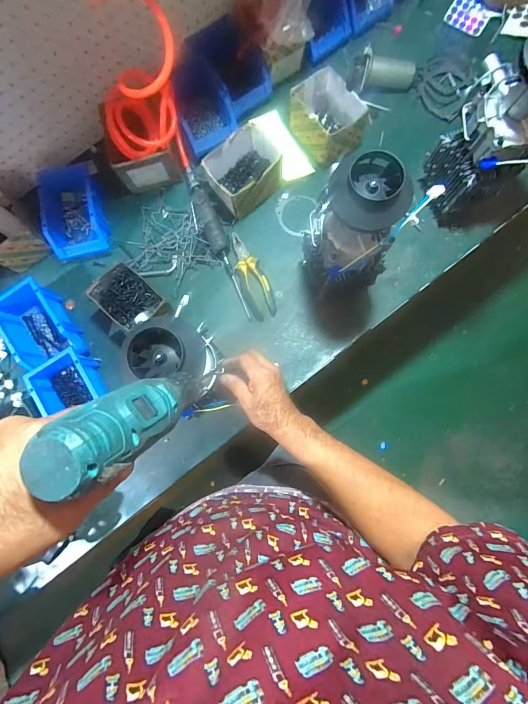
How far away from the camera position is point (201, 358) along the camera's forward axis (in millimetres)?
429

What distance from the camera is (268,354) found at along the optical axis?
0.74 metres

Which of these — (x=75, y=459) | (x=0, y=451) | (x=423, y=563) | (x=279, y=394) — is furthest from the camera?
(x=279, y=394)

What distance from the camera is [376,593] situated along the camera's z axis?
0.721 ft

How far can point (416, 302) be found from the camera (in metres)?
1.35

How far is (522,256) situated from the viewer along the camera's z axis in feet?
4.88

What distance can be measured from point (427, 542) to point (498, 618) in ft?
0.34

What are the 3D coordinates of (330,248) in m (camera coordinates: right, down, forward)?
(0.103, -0.162, 0.526)

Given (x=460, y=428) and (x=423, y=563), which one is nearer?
(x=423, y=563)

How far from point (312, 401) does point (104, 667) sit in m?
1.25

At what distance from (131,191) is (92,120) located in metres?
0.17

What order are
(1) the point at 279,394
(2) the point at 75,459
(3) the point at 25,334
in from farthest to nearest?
(3) the point at 25,334, (1) the point at 279,394, (2) the point at 75,459

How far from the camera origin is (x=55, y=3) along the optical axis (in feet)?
1.86

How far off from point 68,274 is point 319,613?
2.741 ft

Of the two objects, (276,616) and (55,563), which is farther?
(55,563)

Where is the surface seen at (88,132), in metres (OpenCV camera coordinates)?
(-0.403, -0.502, 0.772)

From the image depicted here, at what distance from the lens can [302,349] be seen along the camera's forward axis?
2.419ft

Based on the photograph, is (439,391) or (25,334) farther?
(439,391)

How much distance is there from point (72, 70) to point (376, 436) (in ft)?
4.69

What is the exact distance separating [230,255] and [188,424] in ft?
1.26

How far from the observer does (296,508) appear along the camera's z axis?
0.42 metres

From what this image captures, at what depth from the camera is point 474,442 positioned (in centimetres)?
139.3

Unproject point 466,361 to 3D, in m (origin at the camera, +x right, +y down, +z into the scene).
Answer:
(0.842, 0.039, 1.404)
